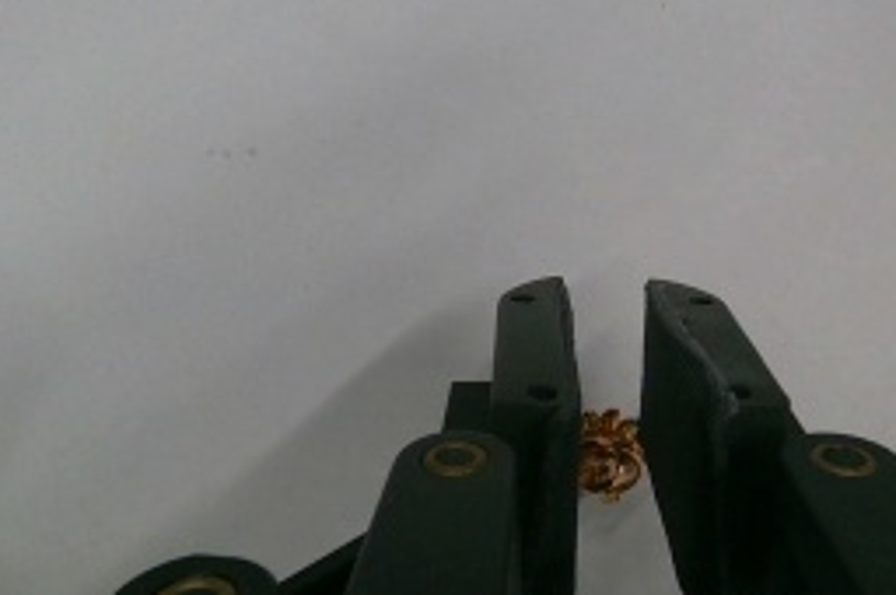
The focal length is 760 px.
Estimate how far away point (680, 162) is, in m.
0.137
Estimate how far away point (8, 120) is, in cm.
11.6
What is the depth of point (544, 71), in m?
0.137
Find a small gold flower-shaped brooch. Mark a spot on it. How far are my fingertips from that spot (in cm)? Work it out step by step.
Where the fingertips would meet: at (620, 353), depth ≈ 11.2 cm
Small gold flower-shaped brooch: at (610, 456), depth ≈ 10.1 cm
Ahead = object depth − fingertip depth = 10.1 − 11.2 = -1.1 cm
Right of the fingertips ≈ -0.2 cm
Down from the fingertips ≈ 1.3 cm
Distance = √(ahead² + right² + down²) = √((-1.1)² + (-0.2)² + 1.3²) = 1.7 cm
